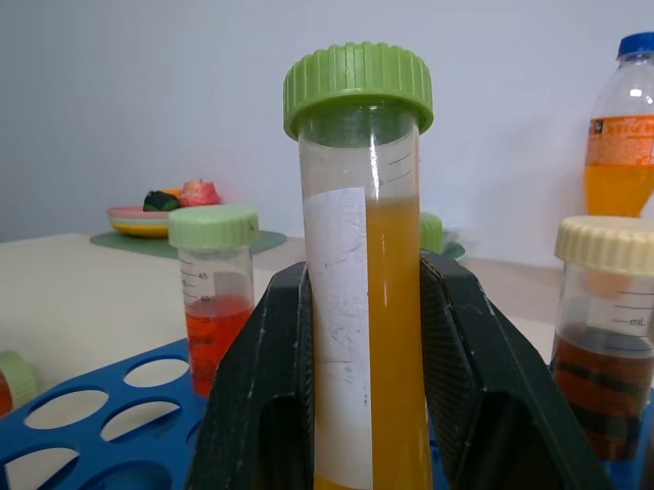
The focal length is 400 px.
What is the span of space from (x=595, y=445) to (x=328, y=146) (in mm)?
133

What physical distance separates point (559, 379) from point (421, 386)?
8.5 centimetres

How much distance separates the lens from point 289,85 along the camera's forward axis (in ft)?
0.273

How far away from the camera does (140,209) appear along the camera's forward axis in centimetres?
72.6

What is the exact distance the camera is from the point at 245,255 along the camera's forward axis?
0.158 metres

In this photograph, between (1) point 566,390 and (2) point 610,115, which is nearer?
(1) point 566,390

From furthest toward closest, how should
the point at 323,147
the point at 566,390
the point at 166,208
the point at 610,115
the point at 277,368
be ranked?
1. the point at 166,208
2. the point at 610,115
3. the point at 566,390
4. the point at 323,147
5. the point at 277,368

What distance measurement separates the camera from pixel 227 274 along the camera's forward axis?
0.154m

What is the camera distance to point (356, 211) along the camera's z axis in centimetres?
7.8

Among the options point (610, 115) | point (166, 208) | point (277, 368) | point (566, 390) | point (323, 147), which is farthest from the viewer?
point (166, 208)

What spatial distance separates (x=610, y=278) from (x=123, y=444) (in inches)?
6.46

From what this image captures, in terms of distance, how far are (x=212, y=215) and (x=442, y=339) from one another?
0.104 metres

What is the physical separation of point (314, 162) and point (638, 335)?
0.112 m

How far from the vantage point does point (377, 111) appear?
78mm

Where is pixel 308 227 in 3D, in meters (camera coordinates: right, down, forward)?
(-0.003, -0.004, 0.086)

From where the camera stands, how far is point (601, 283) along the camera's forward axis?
122mm

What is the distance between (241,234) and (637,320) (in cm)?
13.0

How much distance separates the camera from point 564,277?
13.5cm

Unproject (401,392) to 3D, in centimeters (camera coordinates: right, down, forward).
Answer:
(1.6, 2.9, 8.0)

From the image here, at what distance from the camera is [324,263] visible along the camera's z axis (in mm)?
81

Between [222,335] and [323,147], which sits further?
[222,335]

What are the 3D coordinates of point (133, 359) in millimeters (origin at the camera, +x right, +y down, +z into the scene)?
(-88, 54, 190)

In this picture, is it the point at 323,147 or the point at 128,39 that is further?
the point at 128,39
